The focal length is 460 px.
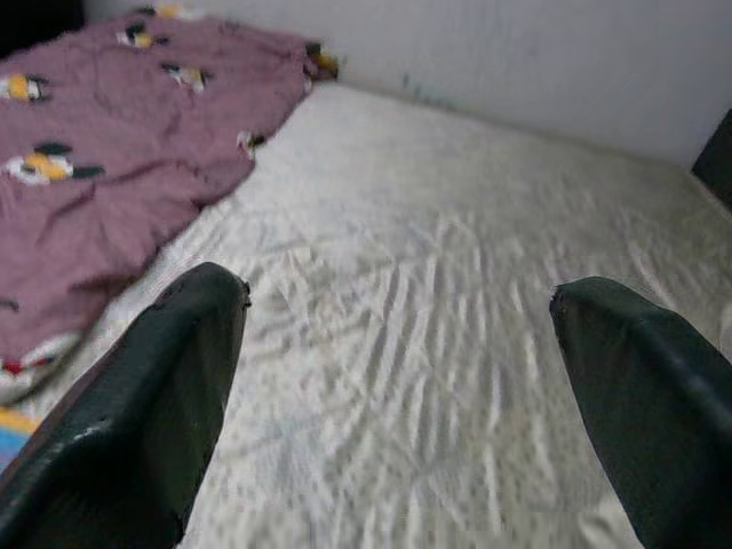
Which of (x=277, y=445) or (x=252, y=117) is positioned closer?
(x=277, y=445)

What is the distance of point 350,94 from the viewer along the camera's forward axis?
127.5cm

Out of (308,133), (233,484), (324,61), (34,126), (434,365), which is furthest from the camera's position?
(324,61)

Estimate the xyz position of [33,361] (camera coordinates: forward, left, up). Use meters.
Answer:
(0.450, 0.317, -0.087)

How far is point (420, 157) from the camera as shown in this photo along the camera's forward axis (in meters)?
1.034

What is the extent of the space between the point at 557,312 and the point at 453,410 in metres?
0.451

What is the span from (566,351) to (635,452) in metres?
0.028

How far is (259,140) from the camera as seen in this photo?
94.0 centimetres

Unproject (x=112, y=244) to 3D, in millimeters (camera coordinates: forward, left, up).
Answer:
(593, 319, 35)

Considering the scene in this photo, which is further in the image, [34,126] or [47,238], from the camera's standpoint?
[34,126]

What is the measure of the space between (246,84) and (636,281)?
0.945 m

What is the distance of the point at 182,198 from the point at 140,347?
2.308 feet

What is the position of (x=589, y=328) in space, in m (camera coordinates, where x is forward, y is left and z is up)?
(0.088, -0.043, -0.011)

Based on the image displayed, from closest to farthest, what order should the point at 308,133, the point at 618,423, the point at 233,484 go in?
the point at 618,423 → the point at 233,484 → the point at 308,133

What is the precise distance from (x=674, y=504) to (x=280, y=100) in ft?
3.783

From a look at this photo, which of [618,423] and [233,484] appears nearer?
[618,423]

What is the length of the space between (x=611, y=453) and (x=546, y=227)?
2.875ft

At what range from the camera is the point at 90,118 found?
868 millimetres

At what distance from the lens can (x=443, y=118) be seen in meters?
1.258

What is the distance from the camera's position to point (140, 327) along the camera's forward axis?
0.069 meters

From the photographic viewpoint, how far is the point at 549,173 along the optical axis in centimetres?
109.4

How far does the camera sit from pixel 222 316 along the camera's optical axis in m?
0.082

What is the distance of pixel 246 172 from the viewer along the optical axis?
84.2 cm
